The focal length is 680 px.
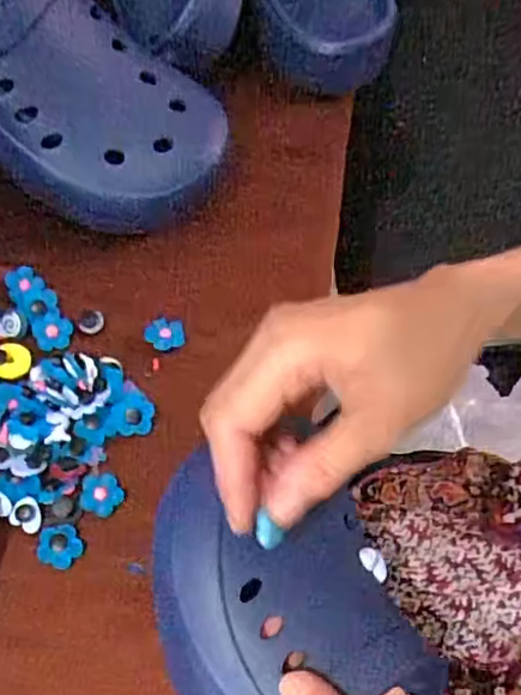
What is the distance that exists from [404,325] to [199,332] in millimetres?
196

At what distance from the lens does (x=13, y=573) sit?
1.175 feet

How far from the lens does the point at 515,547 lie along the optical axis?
17.50 inches

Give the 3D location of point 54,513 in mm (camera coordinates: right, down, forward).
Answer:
(-119, 96, 374)

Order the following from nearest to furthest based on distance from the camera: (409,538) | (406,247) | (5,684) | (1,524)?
(5,684)
(1,524)
(409,538)
(406,247)

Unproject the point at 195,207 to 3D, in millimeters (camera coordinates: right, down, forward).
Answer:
(-45, -87, 474)

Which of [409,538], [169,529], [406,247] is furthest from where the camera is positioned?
[406,247]

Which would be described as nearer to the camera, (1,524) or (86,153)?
(1,524)

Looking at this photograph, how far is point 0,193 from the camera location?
17.90 inches

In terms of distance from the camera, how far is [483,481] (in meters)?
0.51

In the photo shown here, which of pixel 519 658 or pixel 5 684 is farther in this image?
pixel 519 658

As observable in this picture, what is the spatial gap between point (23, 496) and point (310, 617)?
18.7 cm

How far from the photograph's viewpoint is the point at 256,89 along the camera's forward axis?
0.59 metres

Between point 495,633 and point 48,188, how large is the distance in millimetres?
403

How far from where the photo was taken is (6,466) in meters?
0.38

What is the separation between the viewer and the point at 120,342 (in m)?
0.43

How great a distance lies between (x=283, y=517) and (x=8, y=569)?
0.19 m

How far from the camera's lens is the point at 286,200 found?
0.50 m

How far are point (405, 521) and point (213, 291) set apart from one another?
0.21 m

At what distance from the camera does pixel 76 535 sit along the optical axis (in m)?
0.37

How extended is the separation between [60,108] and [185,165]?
81 mm

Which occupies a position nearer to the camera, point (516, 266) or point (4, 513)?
point (516, 266)

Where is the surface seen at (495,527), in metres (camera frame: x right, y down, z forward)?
(0.159, 0.126, 0.463)
